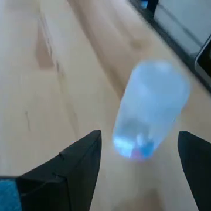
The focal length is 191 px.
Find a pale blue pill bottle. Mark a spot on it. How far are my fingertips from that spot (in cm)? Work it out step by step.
Where the fingertips would meet: at (143, 140), depth ≈ 11.0 cm
Pale blue pill bottle: at (149, 108), depth ≈ 9.9 cm
Forward = object depth − fingertip depth = 9.9 − 11.0 = -1.1 cm
Right of the fingertips ≈ 0.2 cm
Down from the fingertips ≈ -1.8 cm
Distance = √(forward² + right² + down²) = √((-1.1)² + 0.2² + (-1.8)²) = 2.1 cm
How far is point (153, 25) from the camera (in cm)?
27.1
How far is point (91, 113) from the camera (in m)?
0.153
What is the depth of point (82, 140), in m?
0.089
